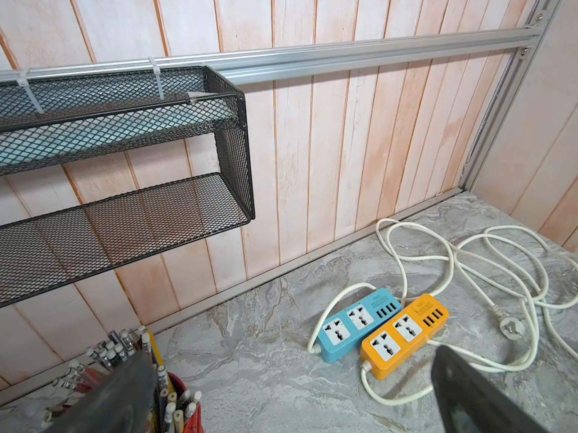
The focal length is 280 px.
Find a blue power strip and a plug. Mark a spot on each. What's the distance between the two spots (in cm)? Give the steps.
Blue power strip: pixel (346, 328), depth ≈ 45.1 cm
Plug: pixel (404, 333), depth ≈ 44.0 cm
Difference across the image ≈ 9.0 cm
Depth difference = 45.1 - 44.0 = 1.1 cm
Distance = √(difference across the image² + depth difference²) = √(9.0² + 1.1²) = 9.1 cm
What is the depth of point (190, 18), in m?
0.318
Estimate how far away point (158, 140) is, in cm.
22.7
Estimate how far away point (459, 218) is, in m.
0.708
